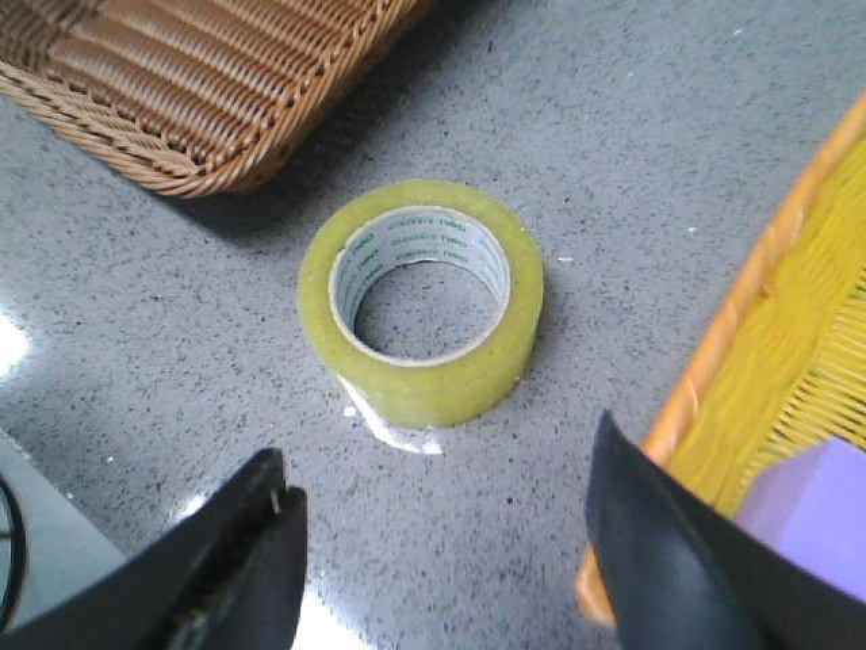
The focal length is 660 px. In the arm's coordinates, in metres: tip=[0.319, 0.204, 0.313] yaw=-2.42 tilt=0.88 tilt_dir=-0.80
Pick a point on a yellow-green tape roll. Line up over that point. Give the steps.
Yellow-green tape roll: pixel (410, 222)
Spot straight below the gripper: (475, 610)
Offset right in the picture ~ -0.023 m
Offset up in the picture ~ 0.166 m
Picture right, in the arm's axes = (cos(yaw), sin(yaw)) = (cos(-2.42), sin(-2.42)) = (-0.751, -0.661)
Picture up, in the arm's axes = (-sin(yaw), cos(yaw)) = (0.661, -0.751)
Move = offset right * picture right + offset up * picture up = -0.023 * (-0.751, -0.661) + 0.166 * (0.661, -0.751) = (0.127, -0.109) m
Target = tip + move = (0.319, 0.204) + (0.127, -0.109) = (0.446, 0.095) m
Distance to move = sqrt(0.127**2 + (-0.109)**2) = 0.167 m
Already lined up (within 0.02 m)? 0.167 >= 0.02, so no
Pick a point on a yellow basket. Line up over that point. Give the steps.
Yellow basket: pixel (771, 385)
Spot straight below the gripper: (475, 610)
Offset right in the picture ~ 0.133 m
Offset up in the picture ~ 0.084 m
Picture right, in the arm's axes = (cos(yaw), sin(yaw)) = (cos(-2.42), sin(-2.42)) = (-0.751, -0.661)
Picture up, in the arm's axes = (-sin(yaw), cos(yaw)) = (0.661, -0.751)
Move = offset right * picture right + offset up * picture up = 0.133 * (-0.751, -0.661) + 0.084 * (0.661, -0.751) = (-0.044, -0.151) m
Target = tip + move = (0.319, 0.204) + (-0.044, -0.151) = (0.275, 0.053) m
Distance to move = sqrt((-0.044)**2 + (-0.151)**2) = 0.157 m
Already lined up (within 0.02 m)? 0.157 >= 0.02, so no
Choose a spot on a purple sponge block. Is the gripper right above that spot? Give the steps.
Purple sponge block: pixel (804, 507)
Spot straight below the gripper: (475, 610)
Offset right in the picture ~ 0.111 m
Offset up in the picture ~ 0.022 m
Picture right, in the arm's axes = (cos(yaw), sin(yaw)) = (cos(-2.42), sin(-2.42)) = (-0.751, -0.661)
Picture up, in the arm's axes = (-sin(yaw), cos(yaw)) = (0.661, -0.751)
Move = offset right * picture right + offset up * picture up = 0.111 * (-0.751, -0.661) + 0.022 * (0.661, -0.751) = (-0.069, -0.090) m
Target = tip + move = (0.319, 0.204) + (-0.069, -0.090) = (0.250, 0.114) m
Distance to move = sqrt((-0.069)**2 + (-0.090)**2) = 0.113 m
Lined up (within 0.02 m)? 0.113 >= 0.02, so no
